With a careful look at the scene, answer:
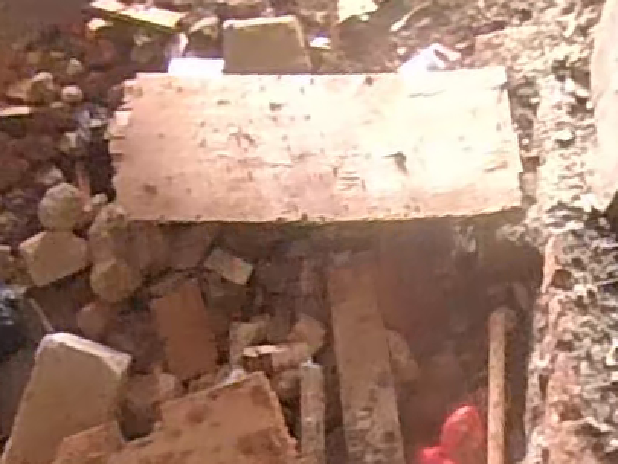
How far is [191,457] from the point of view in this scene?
1.22 metres

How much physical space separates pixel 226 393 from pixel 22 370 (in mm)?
367

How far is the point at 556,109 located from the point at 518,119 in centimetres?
7.4

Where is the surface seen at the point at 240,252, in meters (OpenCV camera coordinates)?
(-0.112, 0.034, 1.447)

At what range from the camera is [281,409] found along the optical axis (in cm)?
129.5

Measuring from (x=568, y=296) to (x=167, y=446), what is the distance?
60.1 cm

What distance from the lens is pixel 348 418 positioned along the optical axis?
1.34m

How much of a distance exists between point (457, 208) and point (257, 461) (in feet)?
1.65

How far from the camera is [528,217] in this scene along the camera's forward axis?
136.5 cm

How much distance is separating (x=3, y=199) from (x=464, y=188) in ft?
2.62

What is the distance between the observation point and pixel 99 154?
1530 millimetres

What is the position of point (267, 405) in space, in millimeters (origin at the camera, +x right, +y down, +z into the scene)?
(-60, 253, 1285)

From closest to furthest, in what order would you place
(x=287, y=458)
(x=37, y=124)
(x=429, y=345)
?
1. (x=287, y=458)
2. (x=429, y=345)
3. (x=37, y=124)

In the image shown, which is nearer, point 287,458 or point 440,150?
point 287,458

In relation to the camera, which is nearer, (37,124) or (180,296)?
(180,296)

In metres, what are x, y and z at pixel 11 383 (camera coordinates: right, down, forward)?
(-0.470, 0.240, 1.411)

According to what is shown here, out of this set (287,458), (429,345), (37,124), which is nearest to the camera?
(287,458)

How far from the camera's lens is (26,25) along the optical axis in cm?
164.4

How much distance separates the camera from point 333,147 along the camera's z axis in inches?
58.47

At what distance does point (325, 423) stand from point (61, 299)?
51.2 cm

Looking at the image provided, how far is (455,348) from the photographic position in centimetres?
141.3

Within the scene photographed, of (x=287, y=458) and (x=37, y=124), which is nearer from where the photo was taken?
(x=287, y=458)

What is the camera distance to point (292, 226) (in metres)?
1.44
